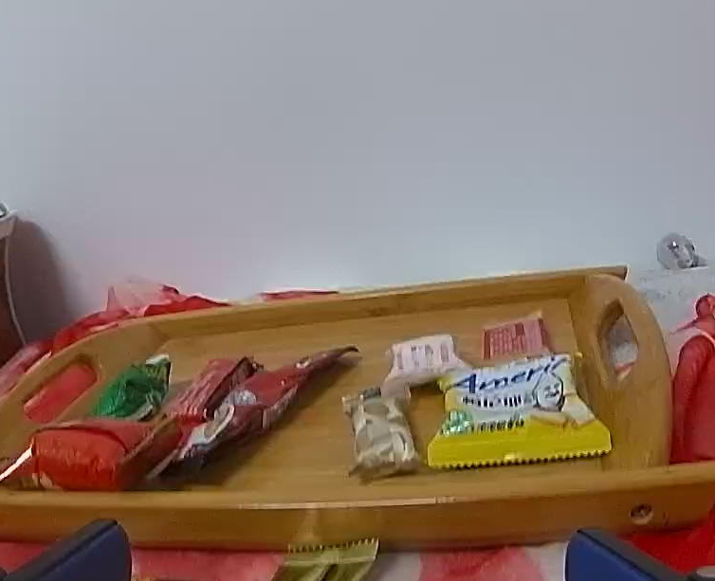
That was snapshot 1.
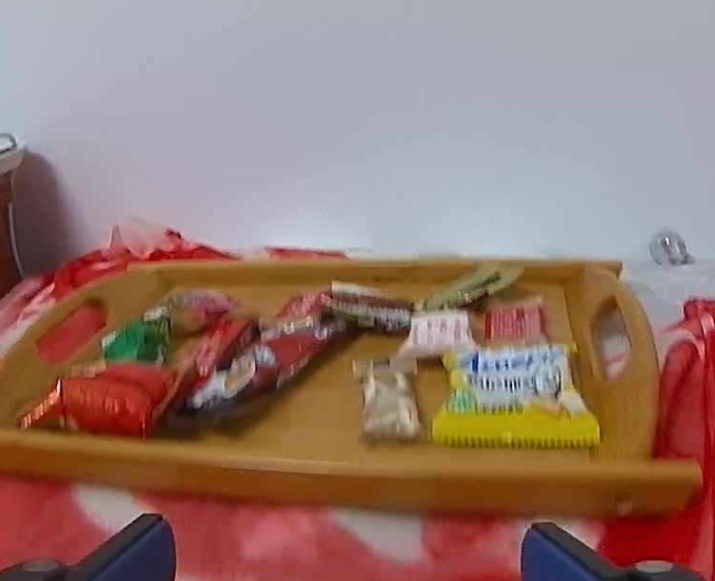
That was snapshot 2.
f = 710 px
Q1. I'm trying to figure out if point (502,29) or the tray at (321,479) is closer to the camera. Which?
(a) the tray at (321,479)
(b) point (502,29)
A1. (a)

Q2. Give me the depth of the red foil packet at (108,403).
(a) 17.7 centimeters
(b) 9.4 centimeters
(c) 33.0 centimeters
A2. (c)

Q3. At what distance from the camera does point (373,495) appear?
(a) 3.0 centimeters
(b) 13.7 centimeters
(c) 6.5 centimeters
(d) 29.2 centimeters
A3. (d)

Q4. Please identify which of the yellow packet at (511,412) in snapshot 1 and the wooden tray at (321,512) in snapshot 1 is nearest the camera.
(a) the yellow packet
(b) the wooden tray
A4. (b)

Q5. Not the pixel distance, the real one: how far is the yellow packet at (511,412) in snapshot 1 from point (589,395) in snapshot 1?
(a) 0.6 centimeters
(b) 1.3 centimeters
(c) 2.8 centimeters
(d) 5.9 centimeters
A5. (d)

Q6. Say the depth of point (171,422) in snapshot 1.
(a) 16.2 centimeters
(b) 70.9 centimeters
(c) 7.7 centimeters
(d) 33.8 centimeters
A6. (d)

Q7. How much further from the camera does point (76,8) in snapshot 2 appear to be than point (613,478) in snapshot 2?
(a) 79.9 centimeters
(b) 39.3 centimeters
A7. (b)

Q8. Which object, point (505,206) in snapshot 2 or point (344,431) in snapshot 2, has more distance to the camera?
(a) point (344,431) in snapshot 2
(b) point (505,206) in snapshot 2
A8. (b)

